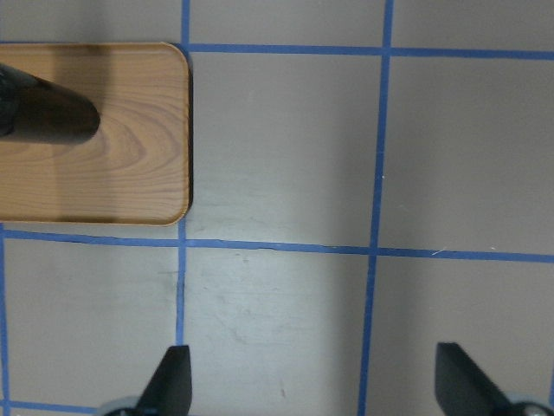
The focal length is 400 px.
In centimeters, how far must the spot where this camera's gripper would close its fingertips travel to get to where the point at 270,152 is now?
35.7

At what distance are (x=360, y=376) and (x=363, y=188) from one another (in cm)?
24.3

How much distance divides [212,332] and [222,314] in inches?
1.10

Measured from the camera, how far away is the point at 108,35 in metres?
0.489

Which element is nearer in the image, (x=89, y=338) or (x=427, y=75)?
(x=427, y=75)

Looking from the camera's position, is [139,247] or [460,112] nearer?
[460,112]

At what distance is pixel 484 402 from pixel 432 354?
44.0cm

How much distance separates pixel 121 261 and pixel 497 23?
0.541 meters

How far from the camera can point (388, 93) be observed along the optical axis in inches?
18.84

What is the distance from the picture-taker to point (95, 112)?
494 millimetres

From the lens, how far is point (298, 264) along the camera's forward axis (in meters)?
0.506

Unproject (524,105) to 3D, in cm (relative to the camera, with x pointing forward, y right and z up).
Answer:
(47.1, 28.7, 12.0)

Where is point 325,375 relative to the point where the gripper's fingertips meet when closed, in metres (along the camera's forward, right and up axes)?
(0.359, 0.047, -0.160)

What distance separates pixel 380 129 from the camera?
48.3 centimetres

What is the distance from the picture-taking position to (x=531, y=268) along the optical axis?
490 millimetres

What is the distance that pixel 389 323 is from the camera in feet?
1.664

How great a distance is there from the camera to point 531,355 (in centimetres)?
50.1

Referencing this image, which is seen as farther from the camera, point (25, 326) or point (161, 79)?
point (25, 326)

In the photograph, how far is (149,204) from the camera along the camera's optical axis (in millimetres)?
506

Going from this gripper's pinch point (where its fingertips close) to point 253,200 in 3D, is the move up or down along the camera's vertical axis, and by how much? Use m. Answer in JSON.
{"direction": "up", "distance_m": 0.067}

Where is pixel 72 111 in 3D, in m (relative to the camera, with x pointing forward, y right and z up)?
(0.449, -0.234, 0.108)

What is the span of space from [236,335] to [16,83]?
370 millimetres

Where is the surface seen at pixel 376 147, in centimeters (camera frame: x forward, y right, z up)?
(48.6, 11.7, 7.2)

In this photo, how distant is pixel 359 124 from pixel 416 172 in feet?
0.299

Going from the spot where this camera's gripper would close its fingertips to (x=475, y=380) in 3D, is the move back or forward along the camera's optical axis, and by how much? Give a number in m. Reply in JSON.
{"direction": "back", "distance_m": 0.042}
